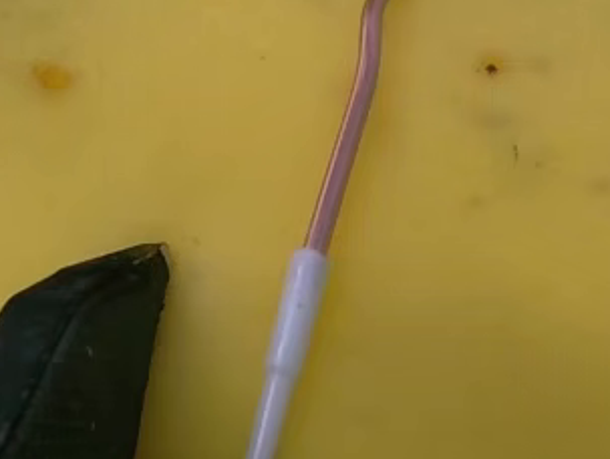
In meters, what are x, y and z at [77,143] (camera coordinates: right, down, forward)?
(-0.032, -0.012, 0.114)

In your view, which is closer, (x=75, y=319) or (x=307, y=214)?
(x=75, y=319)

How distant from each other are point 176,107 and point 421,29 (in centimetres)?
3.9

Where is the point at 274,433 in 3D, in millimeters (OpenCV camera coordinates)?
(-3, 24, 95)

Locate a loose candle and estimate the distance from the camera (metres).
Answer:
(345, 135), 0.111 metres

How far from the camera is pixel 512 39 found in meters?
0.120

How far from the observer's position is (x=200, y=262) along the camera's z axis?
10.6 cm

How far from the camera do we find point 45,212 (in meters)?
0.110

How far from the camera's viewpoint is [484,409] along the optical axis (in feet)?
0.316

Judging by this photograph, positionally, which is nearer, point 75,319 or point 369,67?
point 75,319

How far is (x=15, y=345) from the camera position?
76 mm

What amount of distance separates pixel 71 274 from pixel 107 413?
0.054 feet

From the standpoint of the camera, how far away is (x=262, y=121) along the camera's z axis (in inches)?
4.50

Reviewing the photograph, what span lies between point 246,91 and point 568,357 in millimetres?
58

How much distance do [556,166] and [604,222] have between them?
11 millimetres

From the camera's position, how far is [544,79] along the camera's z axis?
0.117 metres

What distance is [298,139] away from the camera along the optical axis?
113 mm
